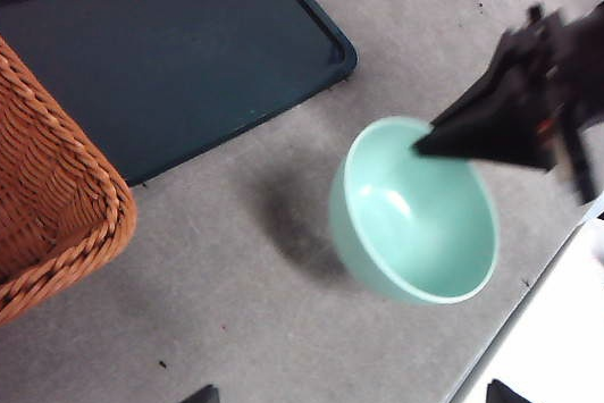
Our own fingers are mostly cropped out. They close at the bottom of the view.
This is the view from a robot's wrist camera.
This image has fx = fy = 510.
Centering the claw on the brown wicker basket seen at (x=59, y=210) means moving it 166 mm to the left and 2 mm up.
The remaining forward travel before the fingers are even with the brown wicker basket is 179 mm.
